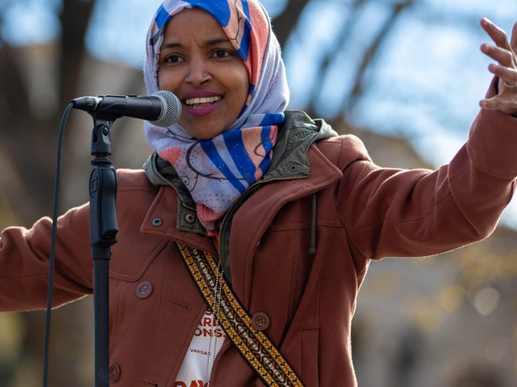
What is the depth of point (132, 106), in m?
5.426
